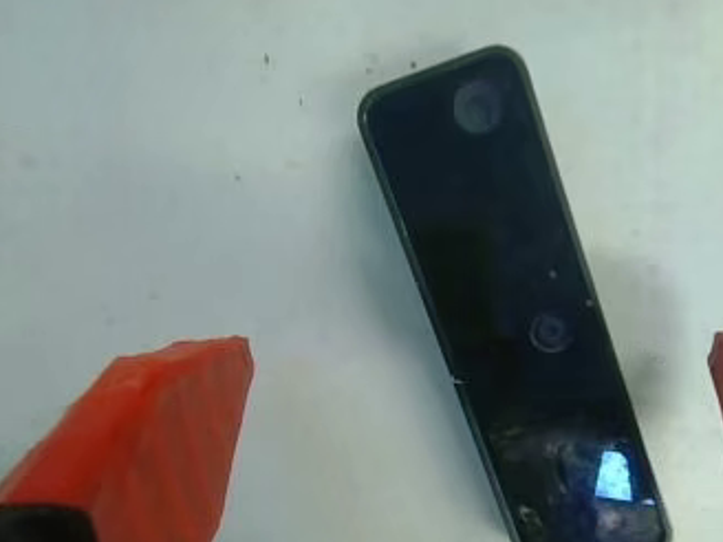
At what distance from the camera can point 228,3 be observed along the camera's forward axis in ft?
0.44

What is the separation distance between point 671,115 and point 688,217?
0.02 meters

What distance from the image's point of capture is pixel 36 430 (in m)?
0.14

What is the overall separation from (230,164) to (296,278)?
0.02 m

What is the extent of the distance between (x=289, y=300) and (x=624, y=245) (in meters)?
0.07

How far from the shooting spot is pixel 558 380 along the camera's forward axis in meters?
0.11

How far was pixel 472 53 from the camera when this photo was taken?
116 millimetres

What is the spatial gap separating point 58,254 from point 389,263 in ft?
0.20

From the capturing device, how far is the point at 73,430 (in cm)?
8.5

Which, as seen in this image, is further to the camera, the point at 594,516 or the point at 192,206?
the point at 192,206

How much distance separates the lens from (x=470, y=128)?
0.378ft

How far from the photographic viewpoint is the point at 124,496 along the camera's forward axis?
0.264 ft

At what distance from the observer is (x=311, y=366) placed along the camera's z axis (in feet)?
0.43

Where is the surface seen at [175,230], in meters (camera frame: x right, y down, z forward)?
(-0.034, -0.007, 0.135)

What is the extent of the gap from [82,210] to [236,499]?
62mm

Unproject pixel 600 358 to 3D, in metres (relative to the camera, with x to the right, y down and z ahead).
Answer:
(0.042, 0.015, 0.113)

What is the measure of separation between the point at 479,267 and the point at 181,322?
0.06 m

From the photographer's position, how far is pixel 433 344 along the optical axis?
13.0cm

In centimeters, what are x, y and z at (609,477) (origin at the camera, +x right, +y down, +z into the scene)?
(4.6, 3.7, 11.3)

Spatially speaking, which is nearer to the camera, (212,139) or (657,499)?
(657,499)
